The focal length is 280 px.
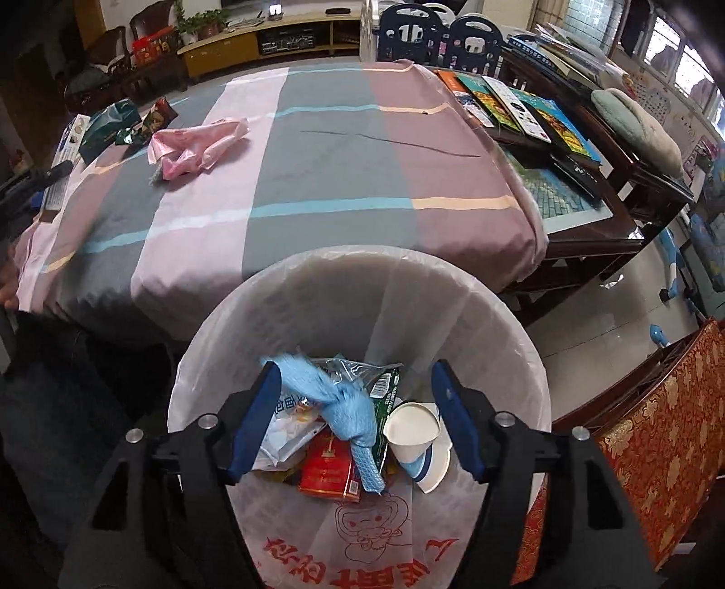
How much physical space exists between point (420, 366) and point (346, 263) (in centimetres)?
14.0

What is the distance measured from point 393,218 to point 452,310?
0.10m

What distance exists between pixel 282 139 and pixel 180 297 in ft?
0.74

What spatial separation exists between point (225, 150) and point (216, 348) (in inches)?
10.30

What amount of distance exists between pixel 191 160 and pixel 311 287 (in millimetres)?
224

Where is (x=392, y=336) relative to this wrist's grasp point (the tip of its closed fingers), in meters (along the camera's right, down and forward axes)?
(0.031, 0.004, 0.137)

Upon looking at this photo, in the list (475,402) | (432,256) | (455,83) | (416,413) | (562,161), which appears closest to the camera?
(475,402)

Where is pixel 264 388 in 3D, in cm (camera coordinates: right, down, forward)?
(-3.5, 3.5, 9.6)

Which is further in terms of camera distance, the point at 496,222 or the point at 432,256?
the point at 496,222

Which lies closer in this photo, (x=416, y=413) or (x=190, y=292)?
(x=190, y=292)

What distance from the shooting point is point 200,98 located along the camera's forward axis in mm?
394

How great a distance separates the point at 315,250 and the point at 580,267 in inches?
20.11

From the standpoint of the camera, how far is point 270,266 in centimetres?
20.8

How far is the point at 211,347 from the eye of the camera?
179 mm

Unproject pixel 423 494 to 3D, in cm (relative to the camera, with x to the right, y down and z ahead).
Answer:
(6.5, 20.2, 22.3)

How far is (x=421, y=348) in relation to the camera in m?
0.26

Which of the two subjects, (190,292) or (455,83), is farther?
(455,83)

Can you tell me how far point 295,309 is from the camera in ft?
0.75

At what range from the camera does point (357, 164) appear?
0.915ft

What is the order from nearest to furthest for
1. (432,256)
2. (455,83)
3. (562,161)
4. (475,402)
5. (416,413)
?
(475,402) < (432,256) < (416,413) < (562,161) < (455,83)

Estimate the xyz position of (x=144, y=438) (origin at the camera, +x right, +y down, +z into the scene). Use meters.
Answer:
(-0.068, 0.045, 0.059)

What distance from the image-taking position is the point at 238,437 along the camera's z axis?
0.227ft

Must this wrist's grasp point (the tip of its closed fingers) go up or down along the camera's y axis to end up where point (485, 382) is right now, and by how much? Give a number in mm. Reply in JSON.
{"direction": "down", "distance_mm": 42}

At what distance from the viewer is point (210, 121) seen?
13.43 inches

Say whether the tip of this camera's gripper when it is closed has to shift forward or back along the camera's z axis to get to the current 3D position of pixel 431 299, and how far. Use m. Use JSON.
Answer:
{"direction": "forward", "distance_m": 0.095}

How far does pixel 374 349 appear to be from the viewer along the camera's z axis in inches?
11.17

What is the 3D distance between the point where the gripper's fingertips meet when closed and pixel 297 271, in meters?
0.11
